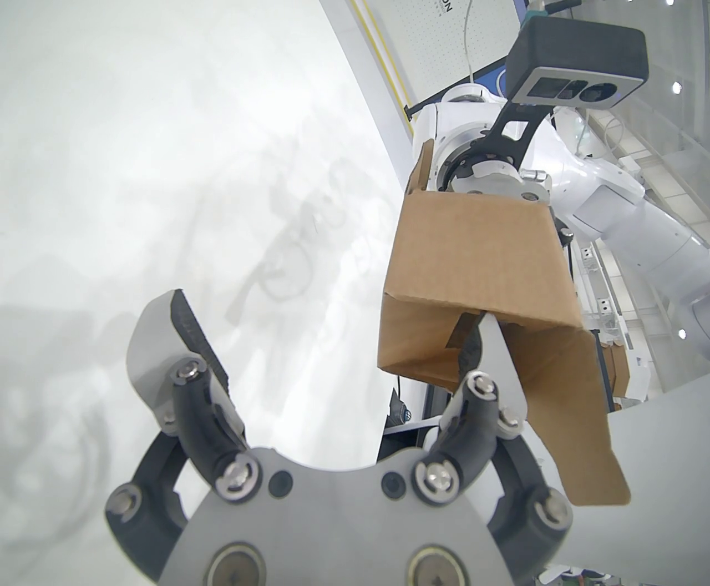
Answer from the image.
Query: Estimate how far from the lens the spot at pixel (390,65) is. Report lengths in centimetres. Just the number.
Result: 237.3
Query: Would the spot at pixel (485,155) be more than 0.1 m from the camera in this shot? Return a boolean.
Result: True
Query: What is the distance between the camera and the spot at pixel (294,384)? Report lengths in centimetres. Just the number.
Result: 28.3
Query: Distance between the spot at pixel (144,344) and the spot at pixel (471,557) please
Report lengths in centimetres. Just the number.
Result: 9.8
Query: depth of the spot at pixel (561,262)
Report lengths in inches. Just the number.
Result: 4.7
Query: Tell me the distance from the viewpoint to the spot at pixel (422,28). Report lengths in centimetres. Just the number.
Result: 208.4
